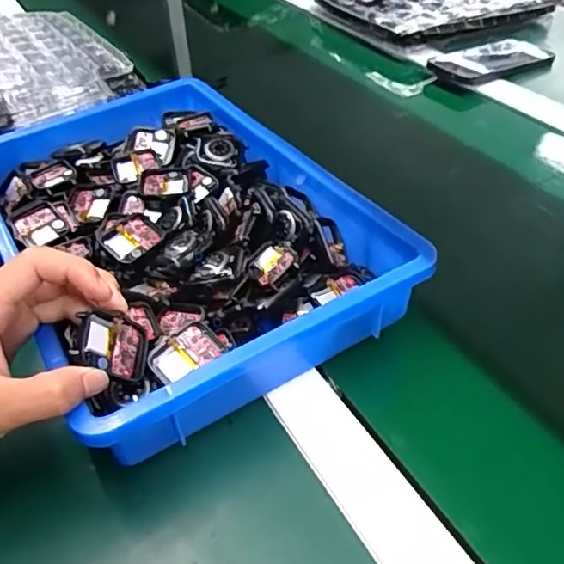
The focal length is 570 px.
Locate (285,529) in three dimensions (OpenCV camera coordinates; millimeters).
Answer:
(2, 136, 306)

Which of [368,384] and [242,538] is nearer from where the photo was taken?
[242,538]

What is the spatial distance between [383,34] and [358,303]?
60.5cm

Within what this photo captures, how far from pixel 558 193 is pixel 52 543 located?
1.765ft

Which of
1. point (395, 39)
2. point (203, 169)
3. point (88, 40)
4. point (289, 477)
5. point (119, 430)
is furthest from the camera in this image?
point (395, 39)

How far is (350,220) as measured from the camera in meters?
0.44

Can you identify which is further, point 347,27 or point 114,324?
point 347,27

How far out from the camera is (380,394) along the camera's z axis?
384 mm

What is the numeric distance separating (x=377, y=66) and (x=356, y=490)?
0.66 metres

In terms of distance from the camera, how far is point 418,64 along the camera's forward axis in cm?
79.2

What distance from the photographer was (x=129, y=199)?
48.0cm

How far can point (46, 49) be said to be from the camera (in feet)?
1.96

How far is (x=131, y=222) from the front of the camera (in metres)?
0.44

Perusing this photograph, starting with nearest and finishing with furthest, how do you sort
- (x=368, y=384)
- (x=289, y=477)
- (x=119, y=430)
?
1. (x=119, y=430)
2. (x=289, y=477)
3. (x=368, y=384)

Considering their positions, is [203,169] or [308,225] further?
[203,169]

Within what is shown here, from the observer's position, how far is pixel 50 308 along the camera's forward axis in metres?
0.34

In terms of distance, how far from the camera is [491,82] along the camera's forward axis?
0.72 metres

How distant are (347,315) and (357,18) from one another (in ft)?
2.15

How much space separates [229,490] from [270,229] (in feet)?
0.64

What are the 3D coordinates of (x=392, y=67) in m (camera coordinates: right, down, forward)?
(0.158, -0.307, 0.826)

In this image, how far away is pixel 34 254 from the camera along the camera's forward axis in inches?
11.74

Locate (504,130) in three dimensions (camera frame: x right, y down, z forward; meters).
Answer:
(0.249, -0.169, 0.644)

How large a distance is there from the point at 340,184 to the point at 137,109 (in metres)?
0.26
